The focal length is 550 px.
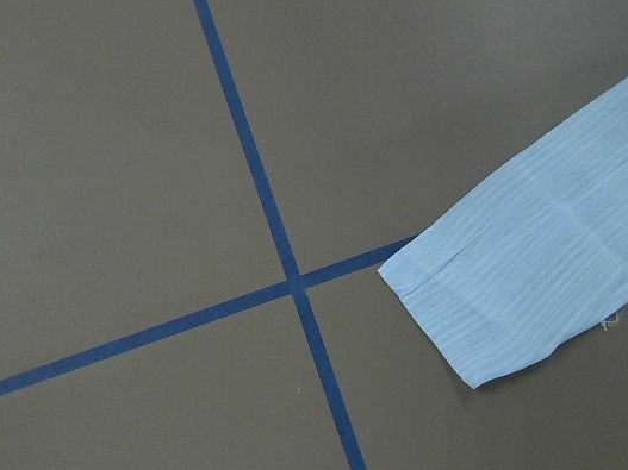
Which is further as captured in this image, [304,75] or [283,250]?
[304,75]

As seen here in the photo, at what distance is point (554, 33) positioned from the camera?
411 millimetres

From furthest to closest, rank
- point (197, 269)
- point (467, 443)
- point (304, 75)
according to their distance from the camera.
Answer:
1. point (304, 75)
2. point (197, 269)
3. point (467, 443)

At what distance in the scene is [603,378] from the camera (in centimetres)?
35.7

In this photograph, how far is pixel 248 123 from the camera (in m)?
0.41

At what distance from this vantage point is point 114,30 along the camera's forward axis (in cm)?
42.7

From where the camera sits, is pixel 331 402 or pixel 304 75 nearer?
pixel 331 402

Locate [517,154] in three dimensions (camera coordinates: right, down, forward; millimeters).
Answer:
(144, -57, 392)

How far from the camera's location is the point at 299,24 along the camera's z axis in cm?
42.1

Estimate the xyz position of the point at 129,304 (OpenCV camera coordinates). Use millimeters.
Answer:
(-127, 48, 381)

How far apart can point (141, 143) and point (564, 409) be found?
342mm

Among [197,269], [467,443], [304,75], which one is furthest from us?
[304,75]

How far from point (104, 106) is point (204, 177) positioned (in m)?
0.10

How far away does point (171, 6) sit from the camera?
0.43 m

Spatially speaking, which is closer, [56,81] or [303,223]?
[303,223]

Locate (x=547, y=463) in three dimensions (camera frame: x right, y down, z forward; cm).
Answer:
(14.7, 14.4, 34.7)

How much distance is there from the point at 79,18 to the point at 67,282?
0.21 metres

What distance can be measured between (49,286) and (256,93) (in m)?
0.20

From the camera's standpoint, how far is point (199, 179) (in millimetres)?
398

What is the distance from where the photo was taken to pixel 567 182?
1.260ft

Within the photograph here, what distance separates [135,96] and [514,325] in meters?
0.31

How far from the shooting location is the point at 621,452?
0.35 m

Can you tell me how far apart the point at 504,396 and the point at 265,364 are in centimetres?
15.7
